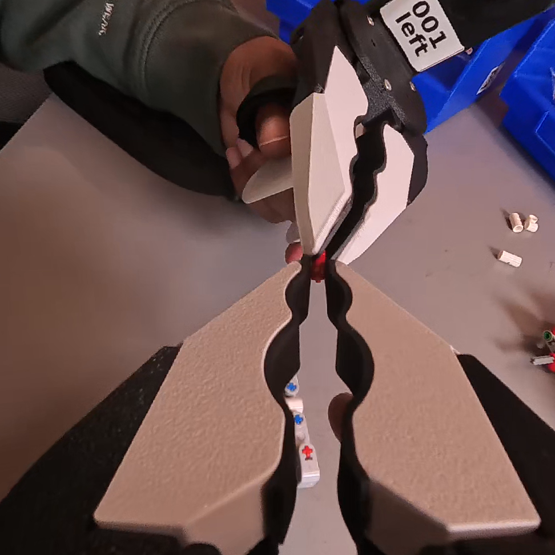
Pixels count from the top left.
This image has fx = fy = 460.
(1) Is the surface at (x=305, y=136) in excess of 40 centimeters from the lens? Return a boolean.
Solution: false
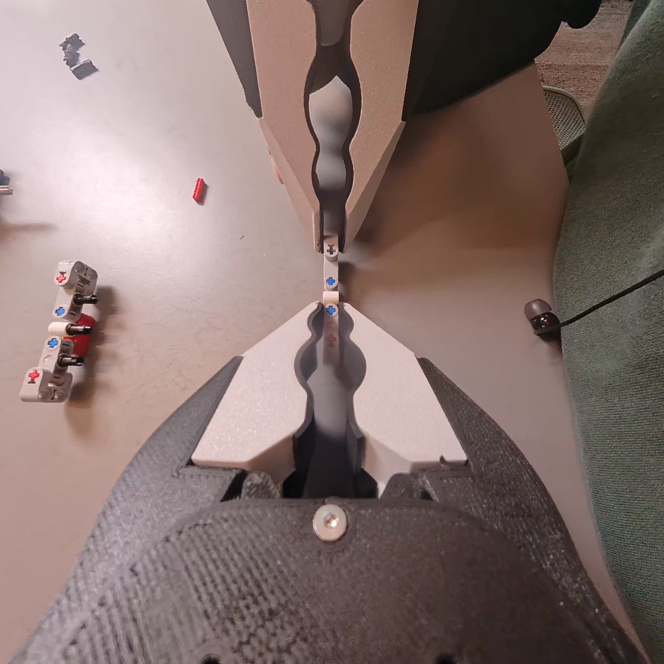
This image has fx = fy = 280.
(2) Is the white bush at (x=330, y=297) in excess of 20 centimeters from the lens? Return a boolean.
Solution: false
